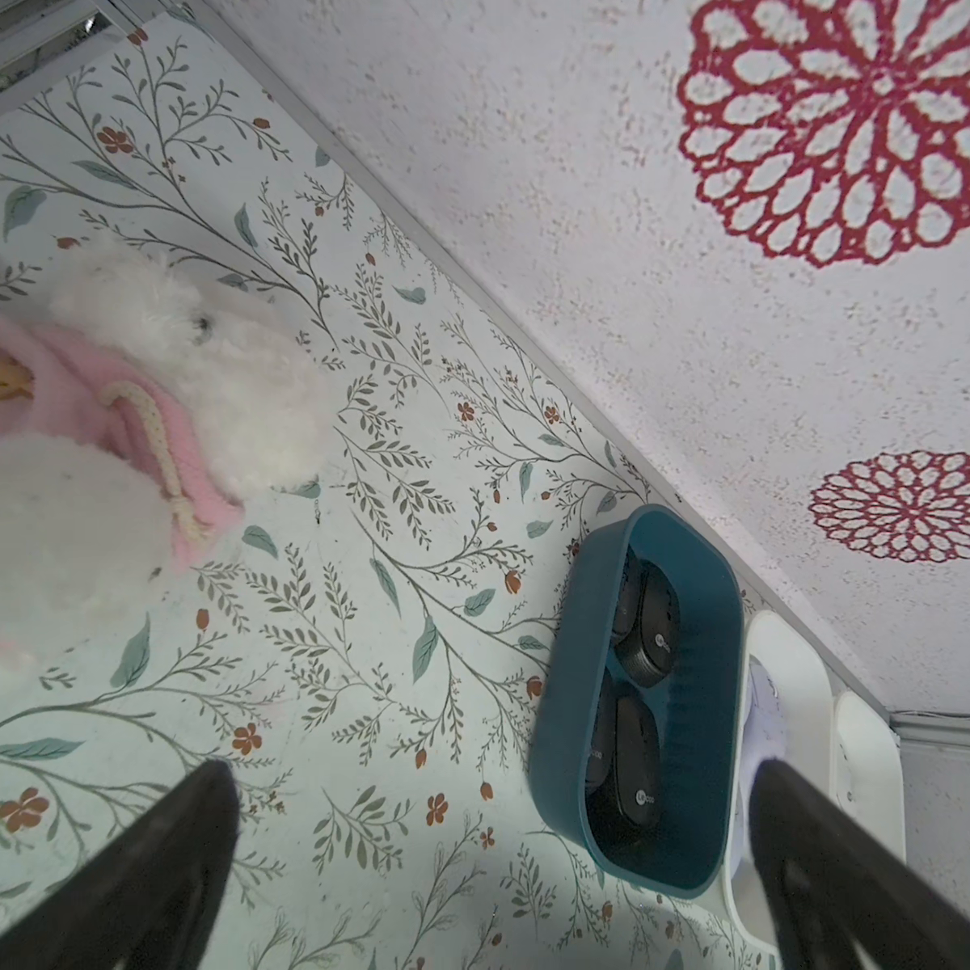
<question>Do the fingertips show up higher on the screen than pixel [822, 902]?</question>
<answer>Yep.</answer>
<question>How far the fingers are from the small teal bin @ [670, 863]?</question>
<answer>Roughly 15.3 in.</answer>
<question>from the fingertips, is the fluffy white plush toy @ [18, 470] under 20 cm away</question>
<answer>yep</answer>
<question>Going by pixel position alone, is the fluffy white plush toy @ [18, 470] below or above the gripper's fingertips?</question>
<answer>Above.</answer>
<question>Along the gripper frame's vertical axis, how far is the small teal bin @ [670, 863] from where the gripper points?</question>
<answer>12.8 in down.</answer>
